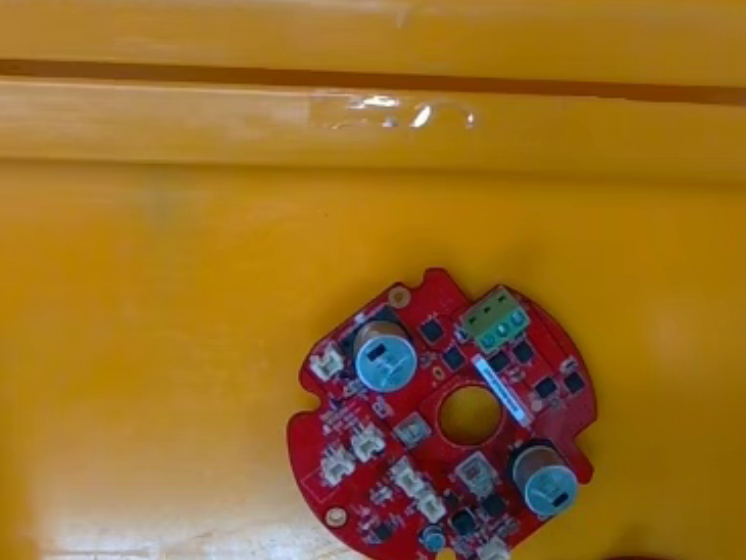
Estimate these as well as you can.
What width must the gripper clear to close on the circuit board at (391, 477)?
9.0 cm
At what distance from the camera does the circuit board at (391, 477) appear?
23.6 cm
